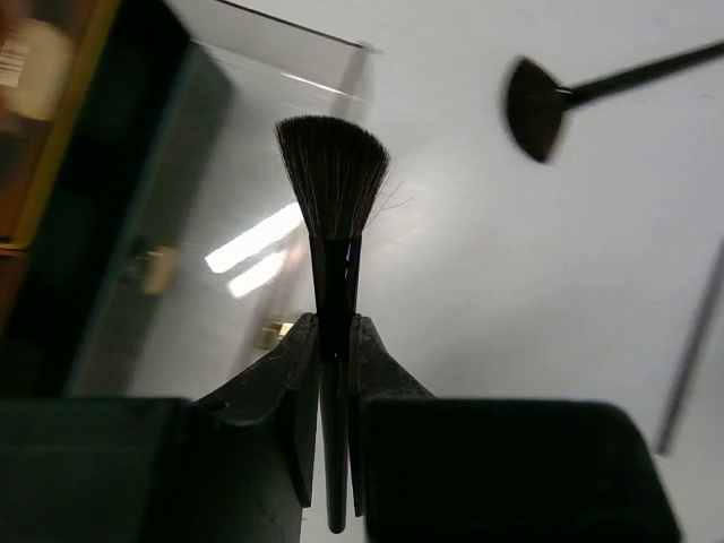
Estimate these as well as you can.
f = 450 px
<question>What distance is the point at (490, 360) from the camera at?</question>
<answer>Roughly 358 millimetres</answer>
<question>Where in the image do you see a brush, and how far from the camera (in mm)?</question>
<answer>(334, 216), 121 millimetres</answer>
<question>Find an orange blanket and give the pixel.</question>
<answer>Not visible</answer>
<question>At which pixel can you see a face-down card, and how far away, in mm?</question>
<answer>Not visible</answer>
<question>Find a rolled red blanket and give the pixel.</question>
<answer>Not in the image</answer>
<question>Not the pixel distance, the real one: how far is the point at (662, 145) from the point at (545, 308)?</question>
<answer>Roughly 158 millimetres</answer>
